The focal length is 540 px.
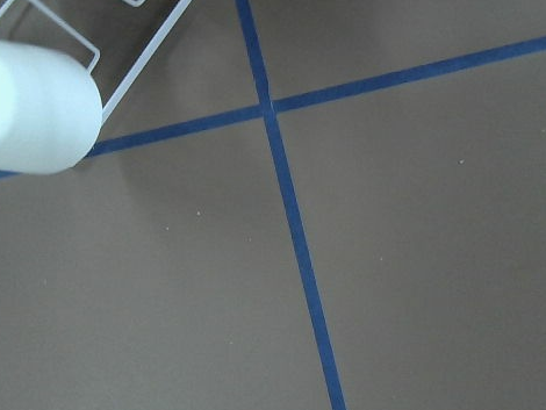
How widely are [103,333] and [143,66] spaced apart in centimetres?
20.6

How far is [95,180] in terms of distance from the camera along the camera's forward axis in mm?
413

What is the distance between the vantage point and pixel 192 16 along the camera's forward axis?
0.397 metres

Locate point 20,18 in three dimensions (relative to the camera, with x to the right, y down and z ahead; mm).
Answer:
(-193, -143, 410)

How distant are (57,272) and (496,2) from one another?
0.383 metres

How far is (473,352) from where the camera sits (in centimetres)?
39.6

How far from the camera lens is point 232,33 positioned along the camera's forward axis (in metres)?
0.396

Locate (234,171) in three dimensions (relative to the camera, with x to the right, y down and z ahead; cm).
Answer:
(-2.9, -2.5, 40.3)

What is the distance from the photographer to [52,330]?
425mm

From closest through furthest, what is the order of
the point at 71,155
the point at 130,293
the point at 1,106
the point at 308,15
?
the point at 1,106 → the point at 71,155 → the point at 308,15 → the point at 130,293

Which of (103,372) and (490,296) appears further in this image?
(103,372)

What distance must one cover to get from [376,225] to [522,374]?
14.9 cm

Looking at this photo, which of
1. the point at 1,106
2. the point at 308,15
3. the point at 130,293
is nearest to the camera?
the point at 1,106

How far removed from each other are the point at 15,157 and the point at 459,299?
12.02 inches

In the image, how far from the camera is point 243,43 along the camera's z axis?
1.298 feet

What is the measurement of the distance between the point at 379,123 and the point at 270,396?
0.219 metres

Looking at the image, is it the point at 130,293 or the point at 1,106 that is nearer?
the point at 1,106

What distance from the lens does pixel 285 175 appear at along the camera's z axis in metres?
0.400

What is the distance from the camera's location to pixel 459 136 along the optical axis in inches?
15.21

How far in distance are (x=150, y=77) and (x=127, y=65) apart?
0.020 m

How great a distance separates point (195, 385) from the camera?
1.368ft

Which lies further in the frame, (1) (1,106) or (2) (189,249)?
(2) (189,249)

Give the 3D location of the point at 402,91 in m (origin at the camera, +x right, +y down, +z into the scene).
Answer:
(0.094, -0.083, 0.388)
